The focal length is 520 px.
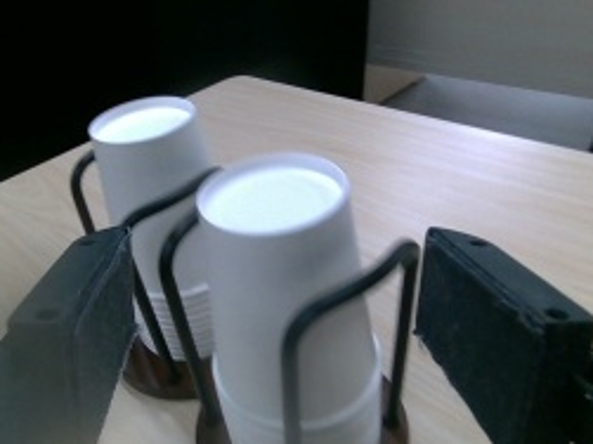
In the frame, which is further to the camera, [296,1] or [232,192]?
[296,1]

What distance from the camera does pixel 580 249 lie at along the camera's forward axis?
14.73 inches

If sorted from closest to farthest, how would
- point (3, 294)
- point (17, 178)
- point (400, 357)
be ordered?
point (400, 357) < point (3, 294) < point (17, 178)

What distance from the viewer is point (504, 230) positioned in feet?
1.306

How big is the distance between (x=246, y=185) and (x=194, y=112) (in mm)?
72

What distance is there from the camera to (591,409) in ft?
0.224

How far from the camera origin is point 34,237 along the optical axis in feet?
1.462

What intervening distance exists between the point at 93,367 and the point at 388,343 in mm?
265

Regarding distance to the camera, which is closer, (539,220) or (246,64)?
(539,220)

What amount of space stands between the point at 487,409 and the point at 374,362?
0.141m

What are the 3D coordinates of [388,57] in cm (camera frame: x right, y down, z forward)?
(32.4, -59.2, 191.4)

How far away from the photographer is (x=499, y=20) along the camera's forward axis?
1.589 metres

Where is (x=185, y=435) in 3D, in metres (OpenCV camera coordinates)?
(-0.060, 0.116, 0.271)

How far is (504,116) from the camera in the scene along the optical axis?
1916mm

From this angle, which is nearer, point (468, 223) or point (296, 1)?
point (468, 223)

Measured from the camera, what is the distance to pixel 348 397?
0.209m

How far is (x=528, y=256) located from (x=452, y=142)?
0.175 metres

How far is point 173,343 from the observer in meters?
0.291

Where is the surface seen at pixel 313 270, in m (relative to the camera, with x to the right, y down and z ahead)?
(0.005, 0.016, 0.173)

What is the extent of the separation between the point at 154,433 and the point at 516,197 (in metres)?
0.326

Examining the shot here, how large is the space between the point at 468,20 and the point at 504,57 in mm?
158

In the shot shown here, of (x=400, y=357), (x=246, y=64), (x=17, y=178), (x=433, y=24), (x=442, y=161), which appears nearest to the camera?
(x=400, y=357)

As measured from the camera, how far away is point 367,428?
0.228 metres
